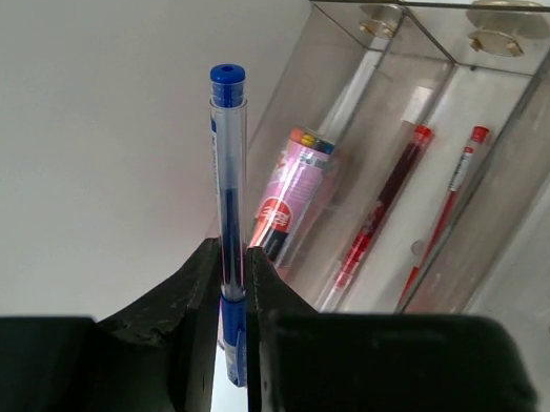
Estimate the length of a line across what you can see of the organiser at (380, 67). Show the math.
True size ≈ 12.9 cm
Opposite edges: (287, 67), (453, 166)
Size in the image = √((453 − 287)² + (166 − 67)²) = 193 px
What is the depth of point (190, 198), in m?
0.32
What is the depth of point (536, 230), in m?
0.20
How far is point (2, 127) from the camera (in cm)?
22.9
